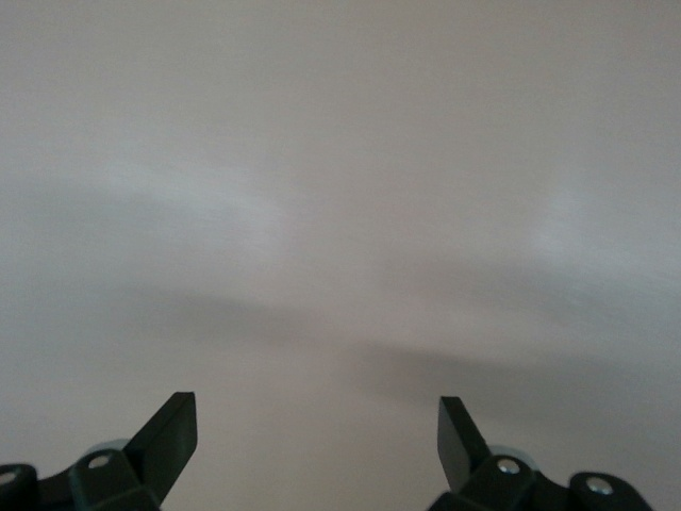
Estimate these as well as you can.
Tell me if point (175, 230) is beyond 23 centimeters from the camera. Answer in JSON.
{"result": true}

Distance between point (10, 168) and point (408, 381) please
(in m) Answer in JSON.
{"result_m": 0.360}

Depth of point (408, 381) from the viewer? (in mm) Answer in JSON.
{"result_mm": 311}

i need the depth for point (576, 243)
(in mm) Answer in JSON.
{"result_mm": 295}

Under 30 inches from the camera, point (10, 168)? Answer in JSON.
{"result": true}

